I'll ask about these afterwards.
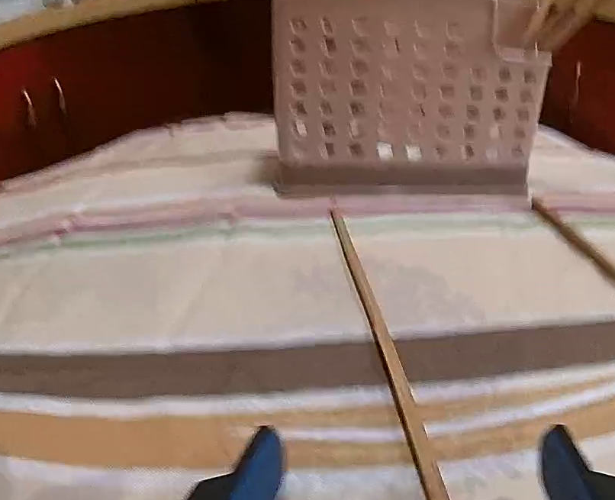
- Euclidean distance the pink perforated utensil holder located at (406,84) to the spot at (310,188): 9.7 centimetres
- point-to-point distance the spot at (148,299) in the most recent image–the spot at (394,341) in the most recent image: 12.8 centimetres
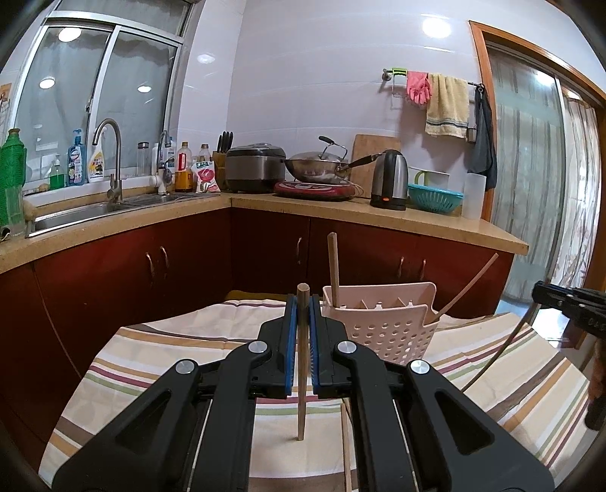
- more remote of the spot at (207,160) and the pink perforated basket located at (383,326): The spot at (207,160)
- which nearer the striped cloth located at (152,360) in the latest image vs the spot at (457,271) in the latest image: The striped cloth located at (152,360) in the latest image
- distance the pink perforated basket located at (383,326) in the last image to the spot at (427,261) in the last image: 48.6 centimetres
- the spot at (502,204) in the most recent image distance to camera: 109.0 centimetres
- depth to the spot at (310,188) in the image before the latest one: 32.7 centimetres
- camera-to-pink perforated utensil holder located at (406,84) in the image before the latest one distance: 28.1 centimetres
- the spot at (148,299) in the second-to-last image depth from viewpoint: 23.7 centimetres
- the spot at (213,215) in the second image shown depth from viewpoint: 83.3 centimetres
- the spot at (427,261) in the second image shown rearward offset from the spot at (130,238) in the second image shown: 14.5 centimetres
